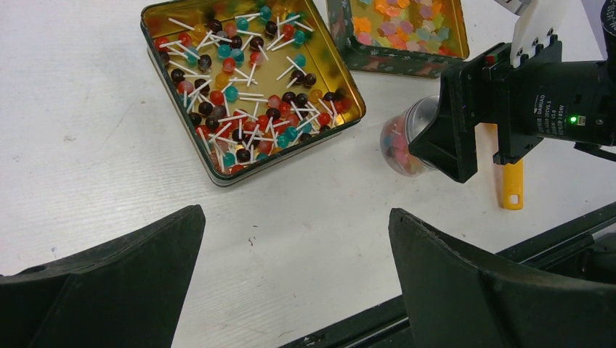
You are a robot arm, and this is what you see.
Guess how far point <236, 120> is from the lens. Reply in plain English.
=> About 32.1 centimetres.
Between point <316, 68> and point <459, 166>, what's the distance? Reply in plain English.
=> Approximately 19.7 centimetres.
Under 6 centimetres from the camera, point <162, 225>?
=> No
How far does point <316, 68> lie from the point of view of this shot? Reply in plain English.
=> Roughly 36.9 centimetres.
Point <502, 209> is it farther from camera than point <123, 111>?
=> Yes
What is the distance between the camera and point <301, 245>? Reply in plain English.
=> Its depth is about 33.7 centimetres.
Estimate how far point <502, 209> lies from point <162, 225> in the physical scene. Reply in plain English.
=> I'd say 46.9 centimetres.
